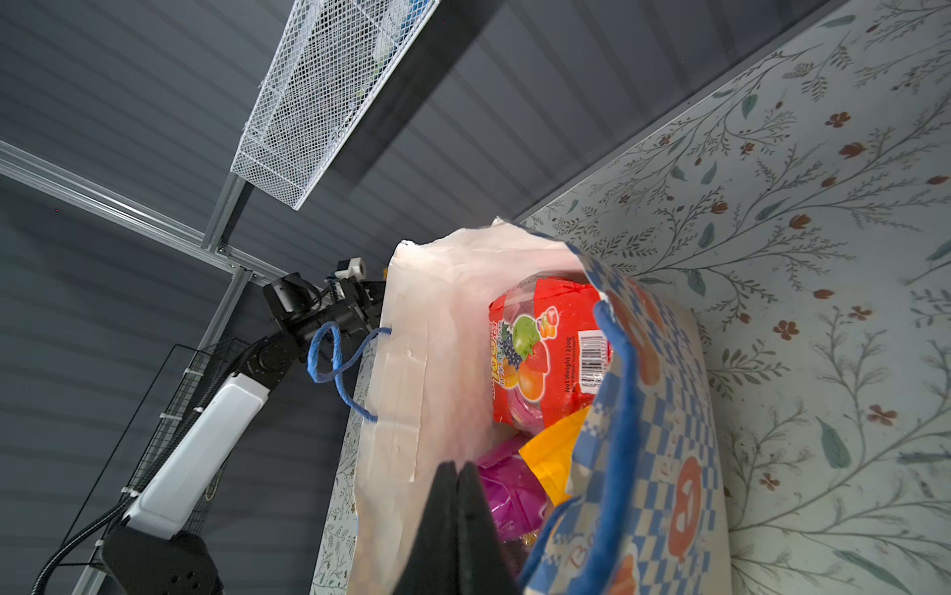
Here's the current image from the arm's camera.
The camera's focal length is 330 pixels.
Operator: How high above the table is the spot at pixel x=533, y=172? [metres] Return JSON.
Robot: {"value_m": 0.042}
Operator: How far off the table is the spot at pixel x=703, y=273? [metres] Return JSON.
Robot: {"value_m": 0.000}
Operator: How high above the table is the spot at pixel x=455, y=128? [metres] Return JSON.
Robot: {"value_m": 0.204}
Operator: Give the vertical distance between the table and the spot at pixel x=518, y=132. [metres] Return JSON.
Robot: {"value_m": 0.123}
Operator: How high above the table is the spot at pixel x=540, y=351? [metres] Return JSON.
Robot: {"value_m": 0.161}
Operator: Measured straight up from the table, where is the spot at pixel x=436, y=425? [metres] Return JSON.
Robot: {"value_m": 0.188}
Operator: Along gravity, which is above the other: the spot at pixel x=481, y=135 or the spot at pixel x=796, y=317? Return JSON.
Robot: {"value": "spot at pixel x=481, y=135"}
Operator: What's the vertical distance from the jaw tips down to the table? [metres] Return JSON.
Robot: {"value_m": 0.327}
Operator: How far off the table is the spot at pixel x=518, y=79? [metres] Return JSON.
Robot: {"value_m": 0.184}
